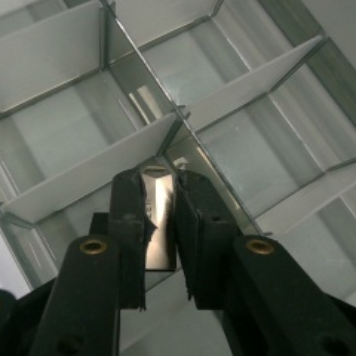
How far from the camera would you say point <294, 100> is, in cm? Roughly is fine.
~16 cm
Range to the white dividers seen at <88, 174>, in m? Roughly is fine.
~0.10 m
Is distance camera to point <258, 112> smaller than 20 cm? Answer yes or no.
Yes
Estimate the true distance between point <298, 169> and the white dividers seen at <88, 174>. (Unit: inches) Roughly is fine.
~4 in
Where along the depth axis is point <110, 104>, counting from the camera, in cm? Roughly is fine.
~14 cm
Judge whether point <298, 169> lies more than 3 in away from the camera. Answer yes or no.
Yes
